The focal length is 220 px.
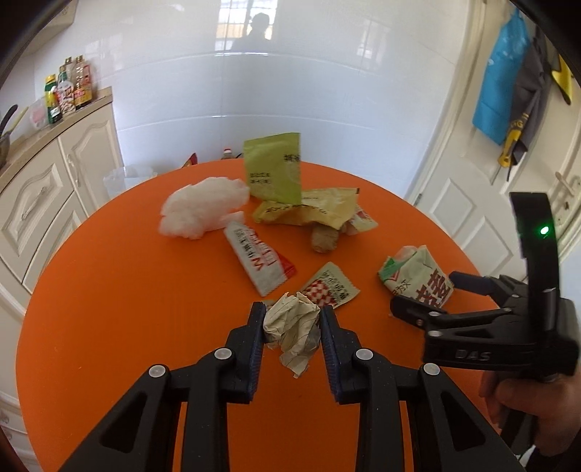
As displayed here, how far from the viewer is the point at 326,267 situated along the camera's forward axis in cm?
20.5

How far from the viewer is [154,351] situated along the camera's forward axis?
13.9 cm

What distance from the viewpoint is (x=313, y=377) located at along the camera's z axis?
143mm

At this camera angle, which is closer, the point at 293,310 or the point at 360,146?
the point at 293,310

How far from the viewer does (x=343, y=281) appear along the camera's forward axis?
197 millimetres

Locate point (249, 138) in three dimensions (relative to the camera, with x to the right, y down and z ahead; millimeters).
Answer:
(-160, -429, 846)

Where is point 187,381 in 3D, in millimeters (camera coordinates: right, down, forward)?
(-35, 48, 62)

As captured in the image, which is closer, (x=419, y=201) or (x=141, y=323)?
(x=141, y=323)

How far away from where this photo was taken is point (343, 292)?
19.0cm

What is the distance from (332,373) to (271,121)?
0.901 m

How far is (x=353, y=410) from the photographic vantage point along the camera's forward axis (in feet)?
0.418

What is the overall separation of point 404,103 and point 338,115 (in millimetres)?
310

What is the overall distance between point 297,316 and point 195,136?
925 millimetres

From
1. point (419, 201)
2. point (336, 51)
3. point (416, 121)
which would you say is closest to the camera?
point (336, 51)

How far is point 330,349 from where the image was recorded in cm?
8.1

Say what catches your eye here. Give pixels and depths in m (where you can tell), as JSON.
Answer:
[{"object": "pale container", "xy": [116, 181]}, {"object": "yellow wrapper", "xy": [309, 210]}, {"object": "paper wad", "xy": [290, 326], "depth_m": 0.110}, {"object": "orange table", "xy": [108, 309]}, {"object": "green packet", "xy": [274, 167]}, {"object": "checked sachet", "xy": [328, 288], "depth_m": 0.190}]

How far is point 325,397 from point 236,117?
2.960 ft

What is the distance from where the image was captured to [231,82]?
64.9cm
